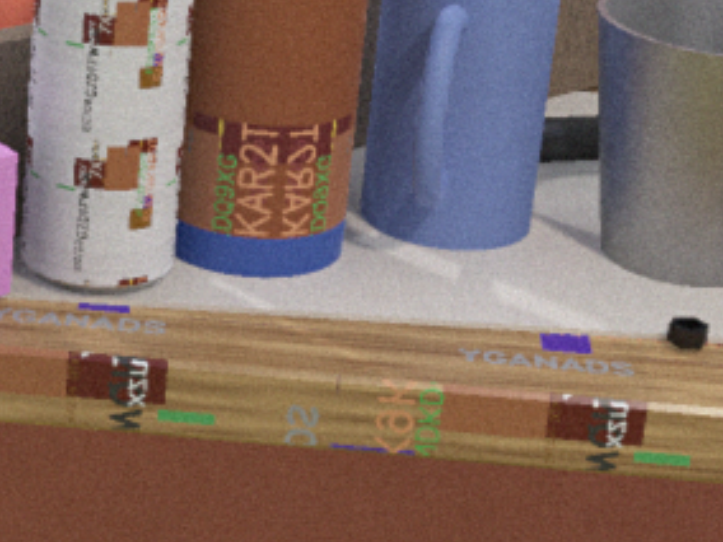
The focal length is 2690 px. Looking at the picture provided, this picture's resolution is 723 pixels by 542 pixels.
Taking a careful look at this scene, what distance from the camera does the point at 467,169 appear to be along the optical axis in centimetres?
98.3

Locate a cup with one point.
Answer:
[703, 125]

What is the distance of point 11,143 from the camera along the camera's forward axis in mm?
949

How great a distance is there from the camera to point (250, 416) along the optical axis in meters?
0.89

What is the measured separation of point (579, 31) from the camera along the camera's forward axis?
1.17 meters

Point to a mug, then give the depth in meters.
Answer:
(462, 82), 0.970 meters

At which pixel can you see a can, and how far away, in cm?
(108,85), 89.1 cm

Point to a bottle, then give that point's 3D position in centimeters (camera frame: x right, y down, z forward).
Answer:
(276,6), at (-2.9, -9.0, 91.4)

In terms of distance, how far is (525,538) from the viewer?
1.74 m

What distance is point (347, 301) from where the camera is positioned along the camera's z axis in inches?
37.05

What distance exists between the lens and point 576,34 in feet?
3.84
